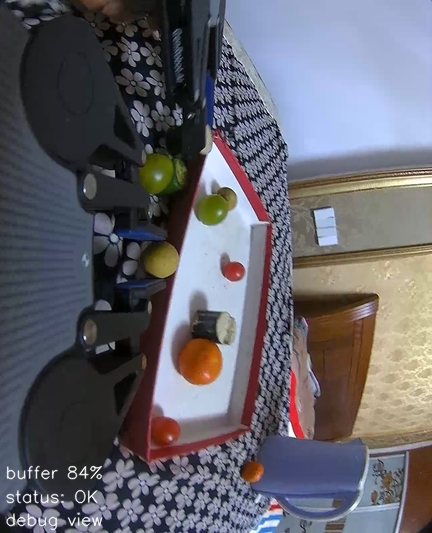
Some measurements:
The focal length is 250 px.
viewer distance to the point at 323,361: 133 centimeters.
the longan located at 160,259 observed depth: 14 centimeters.
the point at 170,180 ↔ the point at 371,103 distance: 109 centimeters.
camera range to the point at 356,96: 78 centimeters.
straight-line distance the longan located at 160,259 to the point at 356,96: 114 centimeters.
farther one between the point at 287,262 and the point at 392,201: The point at 392,201.
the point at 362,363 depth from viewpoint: 131 centimeters.
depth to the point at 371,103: 77 centimeters.
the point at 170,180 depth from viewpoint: 20 centimeters.
